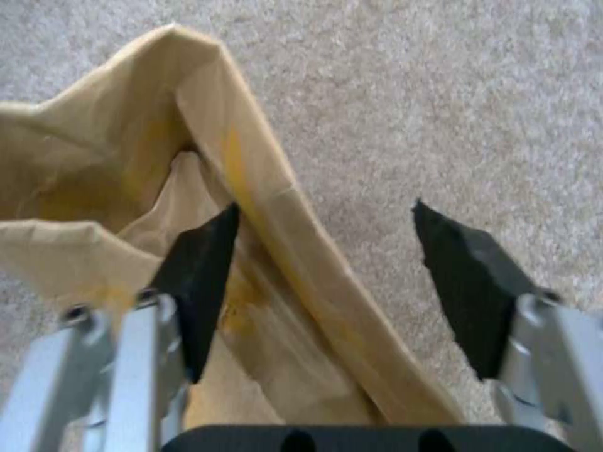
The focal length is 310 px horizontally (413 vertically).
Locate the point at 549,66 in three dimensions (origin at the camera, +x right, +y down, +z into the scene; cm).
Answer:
(14.6, -7.2, 18.1)

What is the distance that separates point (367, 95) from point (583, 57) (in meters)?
0.13

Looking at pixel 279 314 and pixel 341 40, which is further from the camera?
pixel 341 40

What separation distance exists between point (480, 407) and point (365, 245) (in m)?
0.09

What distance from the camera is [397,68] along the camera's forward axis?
18.1cm

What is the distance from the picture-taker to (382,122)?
0.18m

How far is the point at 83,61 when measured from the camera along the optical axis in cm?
18.0

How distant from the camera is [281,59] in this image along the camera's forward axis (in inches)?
7.13

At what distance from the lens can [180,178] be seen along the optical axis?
0.497 feet

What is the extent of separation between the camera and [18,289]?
164mm

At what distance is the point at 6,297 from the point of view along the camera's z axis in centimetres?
16.4

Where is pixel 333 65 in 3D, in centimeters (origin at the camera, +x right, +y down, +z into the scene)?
(1.8, -7.2, 18.1)

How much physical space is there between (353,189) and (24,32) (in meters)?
0.21

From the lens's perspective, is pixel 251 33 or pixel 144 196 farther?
pixel 251 33

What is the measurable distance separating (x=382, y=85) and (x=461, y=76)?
47 millimetres

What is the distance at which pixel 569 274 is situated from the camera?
0.17m

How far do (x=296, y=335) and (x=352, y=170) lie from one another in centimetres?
7.5

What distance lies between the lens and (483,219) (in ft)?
0.56

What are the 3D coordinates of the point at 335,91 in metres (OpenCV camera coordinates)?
(0.019, -0.059, 0.179)

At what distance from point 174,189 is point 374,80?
0.12 m

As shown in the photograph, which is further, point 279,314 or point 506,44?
point 506,44
